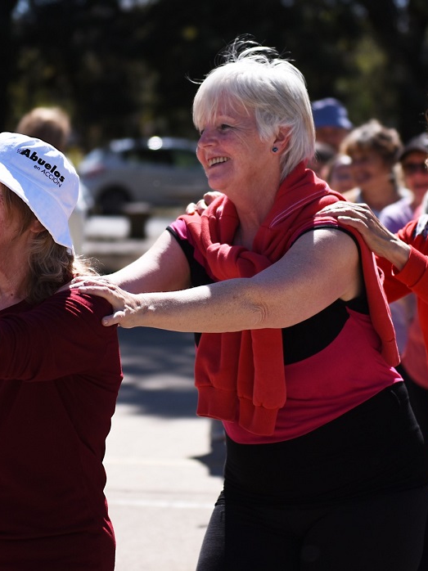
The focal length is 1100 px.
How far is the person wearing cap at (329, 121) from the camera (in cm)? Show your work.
Edge pixels: (334, 97), (334, 149)
Real size ≈ 36.6 cm
Size in the image = 149 - 97 = 52 px
Depth = focal length * real size / size in the image = 1100 * 36.6 / 52 = 774.2 cm
